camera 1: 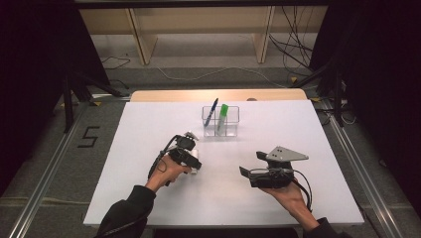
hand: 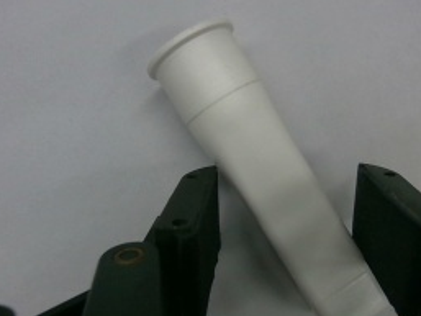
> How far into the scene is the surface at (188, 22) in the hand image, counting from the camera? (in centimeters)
11.6
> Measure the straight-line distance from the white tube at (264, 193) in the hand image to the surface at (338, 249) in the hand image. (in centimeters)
2.5
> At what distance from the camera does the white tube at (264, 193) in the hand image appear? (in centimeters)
9.1
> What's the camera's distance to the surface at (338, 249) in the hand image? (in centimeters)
9.0
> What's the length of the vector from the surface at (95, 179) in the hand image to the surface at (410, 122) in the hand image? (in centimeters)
10.4
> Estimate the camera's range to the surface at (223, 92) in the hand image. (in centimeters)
9.1
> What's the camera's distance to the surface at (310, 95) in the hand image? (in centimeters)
11.4
